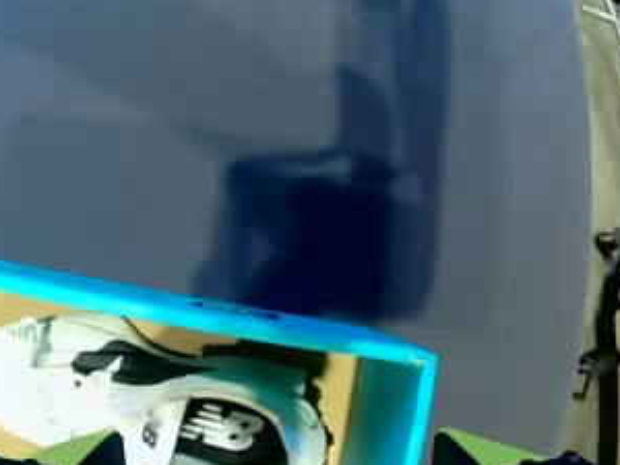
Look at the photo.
Q1. Hey, which is nearer the camera, the spot at pixel column 501, row 426 or the spot at pixel column 517, row 46?
A1. spot at pixel column 501, row 426

Q2. Estimate the camera's range to the spot at pixel column 548, row 230. Answer in cm. Leave out the unit.
A2. 38.8

Q3. What's the z-distance of the spot at pixel column 257, row 170 from the camera? Answer in cm. Leave out the unit.
A3. 36.3

Q4. the depth at the spot at pixel column 259, row 240? Answer in cm. Leave out the unit.
A4. 35.5

Q5. What's the camera's distance to the spot at pixel column 364, row 224? Answer in cm. Leave out the unit.
A5. 36.7

Q6. What is the distance between the camera and the spot at pixel column 275, row 180? Answer in cm. Leave out the unit.
A6. 36.3

